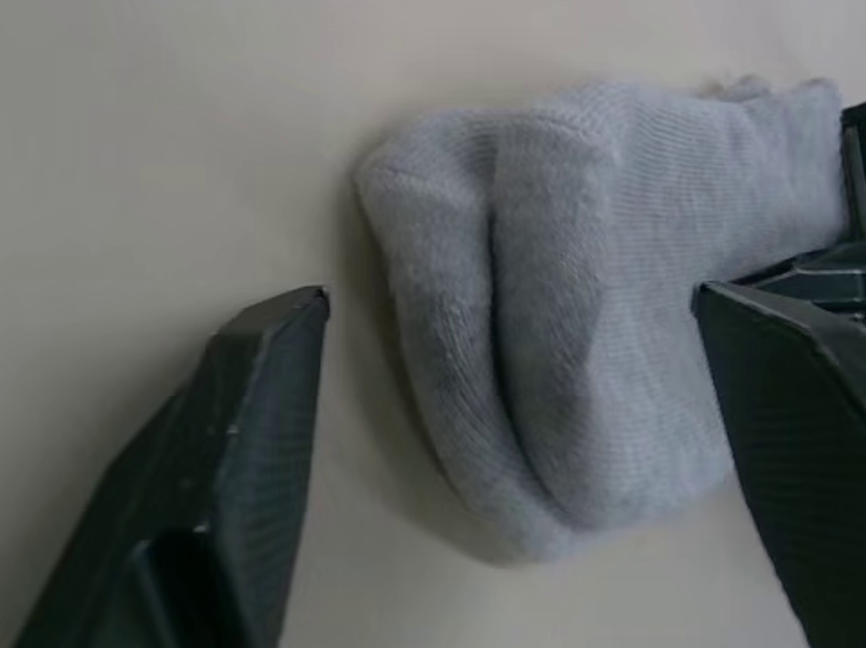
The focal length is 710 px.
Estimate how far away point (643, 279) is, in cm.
12.1
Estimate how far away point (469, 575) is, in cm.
11.4
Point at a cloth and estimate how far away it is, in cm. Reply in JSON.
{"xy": [550, 233], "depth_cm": 10.3}
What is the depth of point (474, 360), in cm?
10.1
